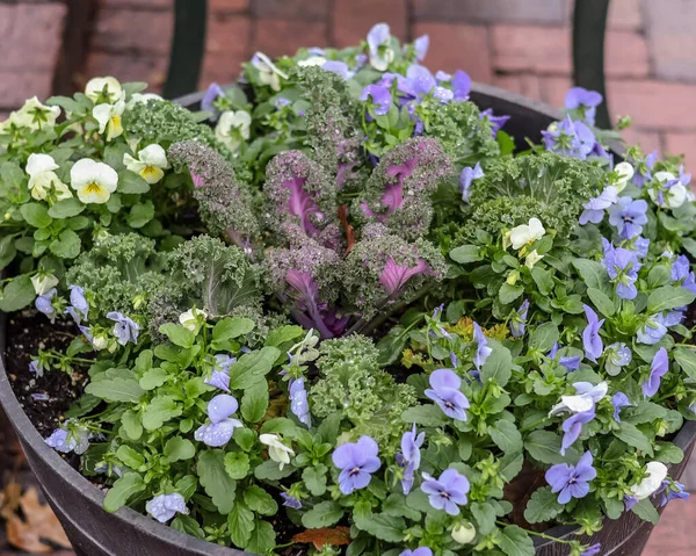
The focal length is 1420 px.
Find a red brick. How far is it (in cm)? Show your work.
Pixel: (559, 51)
Edge pixels: (493, 47), (647, 56)
Apparent span = √((647 − 493)² + (56 − 47)²) = 154 px
Physical span ≈ 19.2 cm
Depth = focal length × physical span ÷ apparent span = 1420 × 19.2 ÷ 154 = 177.0 cm
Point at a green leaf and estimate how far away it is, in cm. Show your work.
Pixel: (217, 479)
Edge pixels: (205, 450), (229, 512)
Apparent span = √((229 − 205)² + (512 − 450)²) = 66 px
Physical span ≈ 4.0 cm
Depth = focal length × physical span ÷ apparent span = 1420 × 4.0 ÷ 66 = 86.1 cm
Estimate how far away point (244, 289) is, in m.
0.95
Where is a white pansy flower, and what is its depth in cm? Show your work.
Pixel: (93, 181)
Edge pixels: (71, 168), (113, 192)
Apparent span = √((113 − 71)² + (192 − 168)²) = 48 px
Physical span ≈ 3.3 cm
Depth = focal length × physical span ÷ apparent span = 1420 × 3.3 ÷ 48 = 97.6 cm
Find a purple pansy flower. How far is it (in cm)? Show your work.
Pixel: (410, 456)
Edge pixels: (405, 493), (414, 423)
Apparent span = √((414 − 405)² + (493 − 423)²) = 71 px
Physical span ≈ 4.2 cm
Depth = focal length × physical span ÷ apparent span = 1420 × 4.2 ÷ 71 = 84.0 cm
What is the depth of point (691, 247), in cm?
102.7
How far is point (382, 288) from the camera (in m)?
0.93
